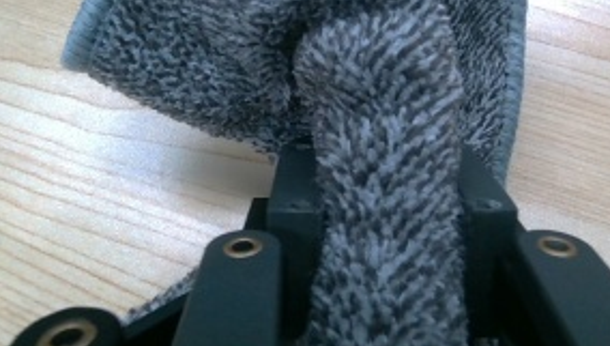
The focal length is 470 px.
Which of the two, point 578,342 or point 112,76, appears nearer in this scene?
point 578,342

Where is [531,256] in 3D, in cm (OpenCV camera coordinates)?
(3.4, 1.2, 6.8)

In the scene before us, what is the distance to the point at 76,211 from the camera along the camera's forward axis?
127 millimetres

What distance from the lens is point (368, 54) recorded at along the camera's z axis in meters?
0.075

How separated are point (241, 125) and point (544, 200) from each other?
0.267ft

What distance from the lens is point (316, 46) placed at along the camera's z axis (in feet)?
0.252

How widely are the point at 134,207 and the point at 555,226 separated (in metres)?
0.110

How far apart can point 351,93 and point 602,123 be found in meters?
0.092

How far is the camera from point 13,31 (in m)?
0.153

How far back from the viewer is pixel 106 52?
8.4cm

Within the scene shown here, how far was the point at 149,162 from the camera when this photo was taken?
0.132 m

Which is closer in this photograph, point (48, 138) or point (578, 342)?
point (578, 342)

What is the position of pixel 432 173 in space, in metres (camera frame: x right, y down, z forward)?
(0.021, 0.000, 0.074)

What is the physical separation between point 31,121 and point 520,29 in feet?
0.441

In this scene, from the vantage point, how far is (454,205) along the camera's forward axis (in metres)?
0.075

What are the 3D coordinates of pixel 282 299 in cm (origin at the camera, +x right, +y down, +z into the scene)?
(-0.3, 1.8, 6.6)

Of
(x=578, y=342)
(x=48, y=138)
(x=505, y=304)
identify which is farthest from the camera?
(x=48, y=138)

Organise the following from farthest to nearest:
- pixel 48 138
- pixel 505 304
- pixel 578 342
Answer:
1. pixel 48 138
2. pixel 505 304
3. pixel 578 342

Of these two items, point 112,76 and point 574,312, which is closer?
point 574,312

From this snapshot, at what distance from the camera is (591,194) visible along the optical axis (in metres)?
0.119

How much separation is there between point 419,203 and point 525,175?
0.214ft

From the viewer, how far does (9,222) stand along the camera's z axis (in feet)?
0.418
